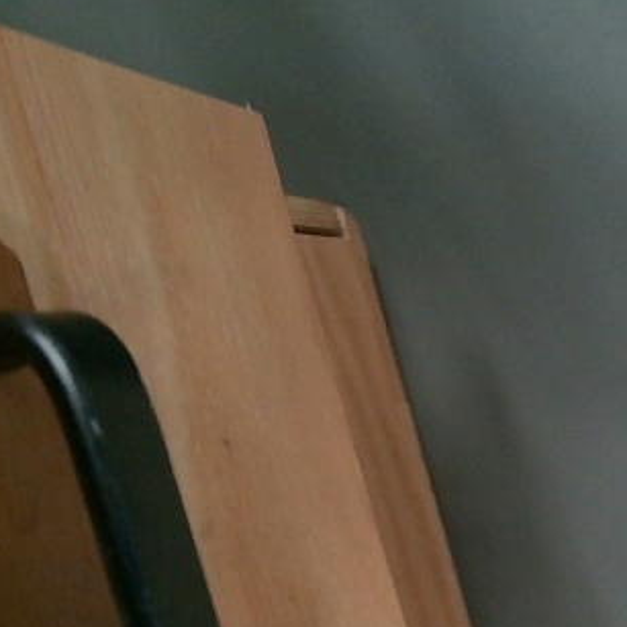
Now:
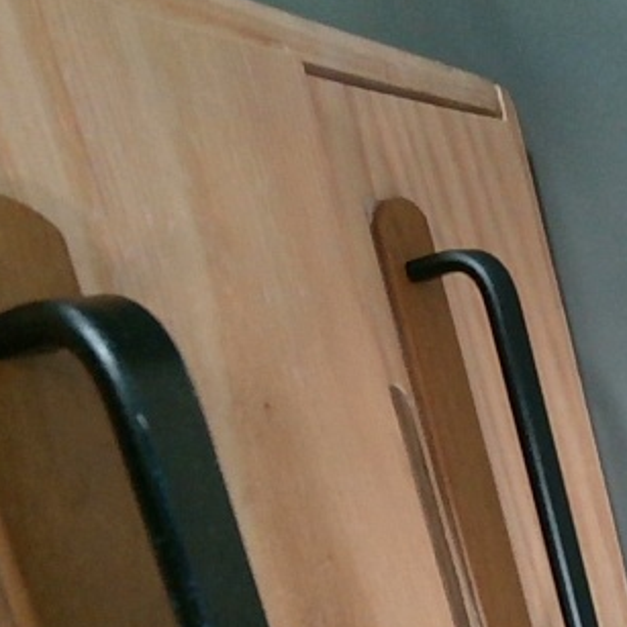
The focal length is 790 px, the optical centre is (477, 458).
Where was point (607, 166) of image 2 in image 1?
[438, 276]
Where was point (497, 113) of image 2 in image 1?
[336, 232]
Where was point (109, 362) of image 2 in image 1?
moved
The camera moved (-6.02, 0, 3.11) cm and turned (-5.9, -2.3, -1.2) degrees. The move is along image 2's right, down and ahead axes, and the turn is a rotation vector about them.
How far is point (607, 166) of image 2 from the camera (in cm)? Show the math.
In image 1: (438, 276)
Lens distortion: small
Corrected for the turn = (438, 276) rotated by (5.9, 2.3, 1.2) degrees = (474, 188)
Parallax in x = 474 − 607 = -133 px
Pixels from centre = 474 − 477 = -3 px
Depth = (focal length × move right − pixels from centre × move ahead) / parallax = (790 × (-6.02) − (-3) × 3.11) / (-133) = (-4755.8 − (-9.33)) / (-133) = -4746.47 / (-133) = 35.7 cm
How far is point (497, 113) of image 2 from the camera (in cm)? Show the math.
In image 1: (336, 232)
Lens distortion: small
Corrected for the turn = (336, 232) rotated by (5.9, 2.3, 1.2) degrees = (370, 140)
Parallax in x = 370 − 497 = -127 px
Pixels from centre = 370 − 477 = -107 px
Depth = (focal length × move right − pixels from centre × move ahead) / parallax = (790 × (-6.02) − (-107) × 3.11) / (-127) = (-4755.8 − (-332.77)) / (-127) = -4423.03 / (-127) = 34.8 cm
